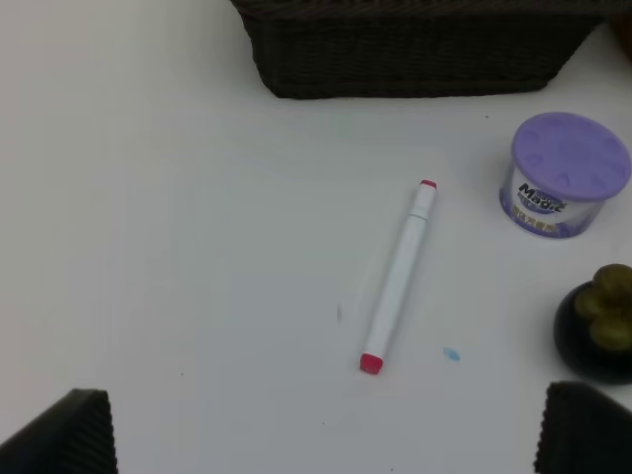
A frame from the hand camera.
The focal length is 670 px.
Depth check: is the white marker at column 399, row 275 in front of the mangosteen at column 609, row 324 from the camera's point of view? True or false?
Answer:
False.
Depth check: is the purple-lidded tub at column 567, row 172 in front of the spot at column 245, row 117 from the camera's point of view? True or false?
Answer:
True.
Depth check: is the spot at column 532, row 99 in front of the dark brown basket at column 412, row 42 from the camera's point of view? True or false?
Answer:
False.
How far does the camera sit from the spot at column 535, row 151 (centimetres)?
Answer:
55.0 cm.
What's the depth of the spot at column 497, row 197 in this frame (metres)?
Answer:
0.626 m.
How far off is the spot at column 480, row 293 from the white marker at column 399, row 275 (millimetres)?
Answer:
71 mm.
